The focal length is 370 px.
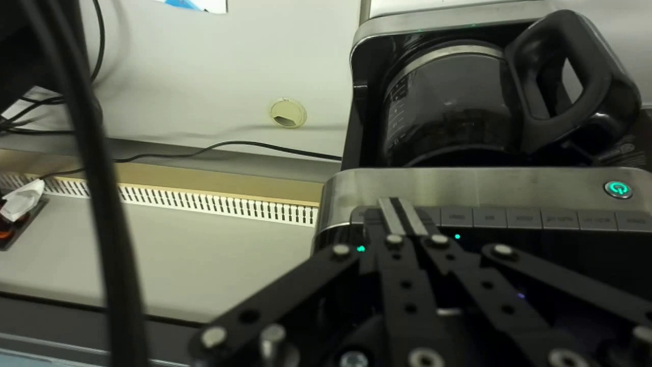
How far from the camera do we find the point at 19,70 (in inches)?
22.94

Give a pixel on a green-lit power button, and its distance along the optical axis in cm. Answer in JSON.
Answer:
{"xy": [618, 190], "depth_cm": 19.7}

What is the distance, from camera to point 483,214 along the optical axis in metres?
0.201

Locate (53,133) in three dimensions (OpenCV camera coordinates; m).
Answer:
(-0.606, -0.115, 0.828)

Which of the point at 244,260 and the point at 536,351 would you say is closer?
the point at 536,351

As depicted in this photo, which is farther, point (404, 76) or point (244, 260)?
point (244, 260)

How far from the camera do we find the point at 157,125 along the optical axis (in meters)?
0.781

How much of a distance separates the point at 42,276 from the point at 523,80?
75.9cm

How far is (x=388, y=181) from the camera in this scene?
0.235m

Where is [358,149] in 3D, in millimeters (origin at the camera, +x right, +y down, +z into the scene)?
(30, -34, 354)

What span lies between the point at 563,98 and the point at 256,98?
0.503m

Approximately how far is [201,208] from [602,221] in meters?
0.626

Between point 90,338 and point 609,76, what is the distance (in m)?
0.654

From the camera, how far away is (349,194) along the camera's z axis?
0.773 feet

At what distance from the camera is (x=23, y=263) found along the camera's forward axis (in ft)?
2.150

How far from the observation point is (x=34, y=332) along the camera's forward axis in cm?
54.0

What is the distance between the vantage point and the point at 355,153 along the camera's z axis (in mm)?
349

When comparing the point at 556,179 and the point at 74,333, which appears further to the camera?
the point at 74,333
